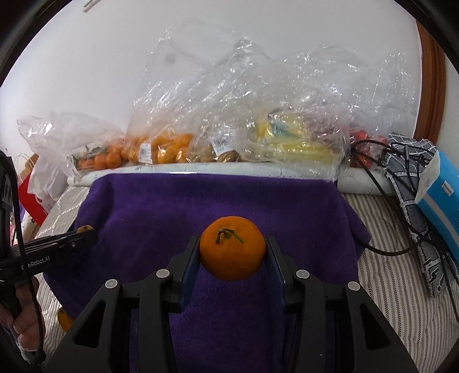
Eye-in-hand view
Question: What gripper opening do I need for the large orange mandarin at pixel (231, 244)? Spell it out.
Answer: four centimetres

